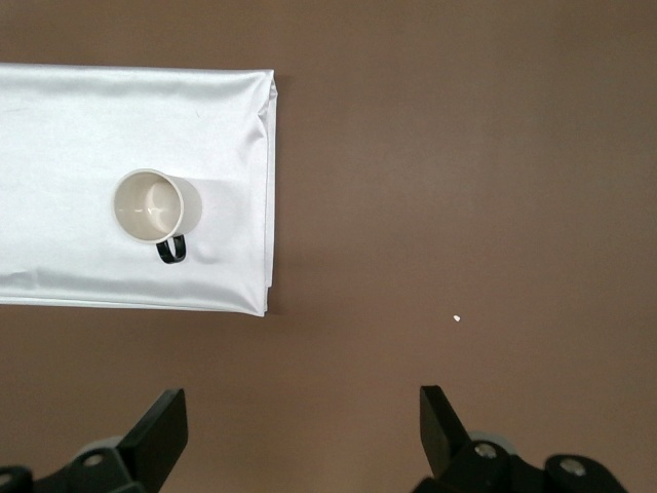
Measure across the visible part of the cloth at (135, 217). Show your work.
Real size ≈ 34.6 cm
Edges: (133, 307), (139, 68)
Size in the image = sqrt((139 - 133)^2 + (307 - 68)^2) = 239 px
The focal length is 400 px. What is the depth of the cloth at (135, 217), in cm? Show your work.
Depth = focal length * real size / size in the image = 400 * 34.6 / 239 = 57.9 cm
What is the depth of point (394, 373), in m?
0.601
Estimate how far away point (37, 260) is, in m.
0.586
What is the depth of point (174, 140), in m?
0.571
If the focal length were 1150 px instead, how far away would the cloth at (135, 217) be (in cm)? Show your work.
Depth = focal length * real size / size in the image = 1150 * 34.6 / 239 = 166.5 cm
